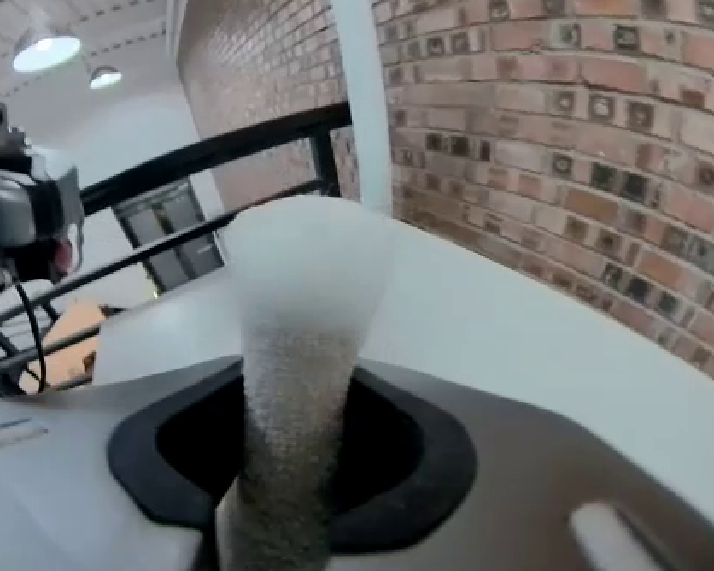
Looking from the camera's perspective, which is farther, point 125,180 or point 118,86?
point 118,86

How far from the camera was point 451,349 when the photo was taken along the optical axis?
0.969 ft

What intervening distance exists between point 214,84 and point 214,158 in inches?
87.31

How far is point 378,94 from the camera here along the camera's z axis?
20.16 inches

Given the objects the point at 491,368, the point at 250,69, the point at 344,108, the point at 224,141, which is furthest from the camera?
the point at 250,69

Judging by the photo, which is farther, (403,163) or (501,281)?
(403,163)

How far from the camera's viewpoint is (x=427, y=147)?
2.147ft

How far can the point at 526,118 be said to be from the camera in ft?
1.40

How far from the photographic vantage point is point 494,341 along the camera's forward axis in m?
0.30

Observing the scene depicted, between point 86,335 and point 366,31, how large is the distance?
3.847 feet

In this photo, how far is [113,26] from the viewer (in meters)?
1.27

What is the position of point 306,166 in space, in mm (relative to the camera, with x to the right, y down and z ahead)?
(-255, -629, 1253)

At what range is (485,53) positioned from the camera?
0.39m

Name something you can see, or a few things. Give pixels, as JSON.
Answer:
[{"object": "cloth", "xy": [299, 298]}]

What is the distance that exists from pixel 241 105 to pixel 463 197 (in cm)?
182.6

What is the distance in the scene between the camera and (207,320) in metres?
0.34

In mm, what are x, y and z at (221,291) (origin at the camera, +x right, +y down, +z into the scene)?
(-222, 17, 392)

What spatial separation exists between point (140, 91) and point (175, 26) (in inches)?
53.82
